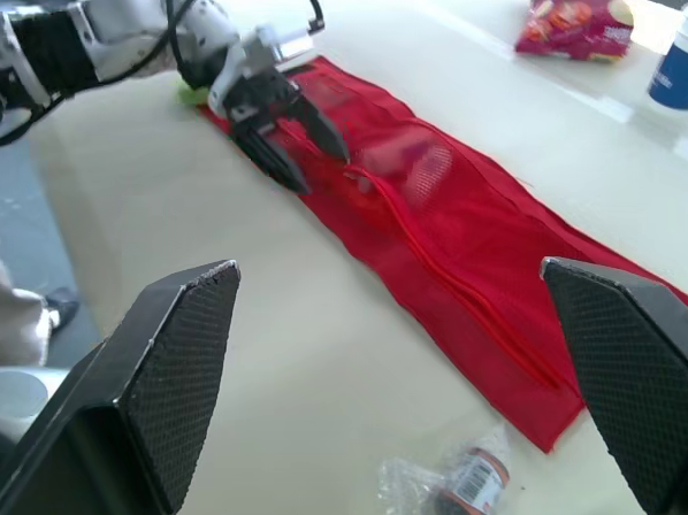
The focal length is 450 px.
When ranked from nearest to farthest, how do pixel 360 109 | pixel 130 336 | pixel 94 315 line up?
pixel 130 336, pixel 94 315, pixel 360 109

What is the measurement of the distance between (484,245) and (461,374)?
11.2 cm

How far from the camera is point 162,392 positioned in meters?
0.07

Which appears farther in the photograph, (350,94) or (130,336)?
(350,94)

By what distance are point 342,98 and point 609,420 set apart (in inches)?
18.43

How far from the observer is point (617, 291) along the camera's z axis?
2.98 inches

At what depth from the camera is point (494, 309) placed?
0.32m

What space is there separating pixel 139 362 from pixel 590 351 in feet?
0.26

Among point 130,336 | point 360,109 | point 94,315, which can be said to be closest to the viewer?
point 130,336

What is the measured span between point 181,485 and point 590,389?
7.4 centimetres

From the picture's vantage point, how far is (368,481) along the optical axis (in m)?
0.26

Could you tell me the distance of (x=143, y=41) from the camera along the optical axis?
368 mm

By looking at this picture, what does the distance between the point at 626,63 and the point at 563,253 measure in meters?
0.39

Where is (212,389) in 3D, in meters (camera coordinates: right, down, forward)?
(-0.025, 0.024, 0.083)

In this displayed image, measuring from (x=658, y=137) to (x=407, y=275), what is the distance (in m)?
0.36

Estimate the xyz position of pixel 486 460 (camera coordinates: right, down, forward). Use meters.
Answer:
(0.084, 0.121, 0.266)

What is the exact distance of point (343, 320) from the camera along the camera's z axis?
0.33 m

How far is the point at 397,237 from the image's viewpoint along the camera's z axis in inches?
14.55

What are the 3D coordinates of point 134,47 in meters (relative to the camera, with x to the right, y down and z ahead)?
(-0.176, -0.176, 0.368)

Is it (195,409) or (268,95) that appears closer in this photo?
(195,409)

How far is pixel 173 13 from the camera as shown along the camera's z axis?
36.7 centimetres

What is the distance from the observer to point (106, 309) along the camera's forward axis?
1.138ft
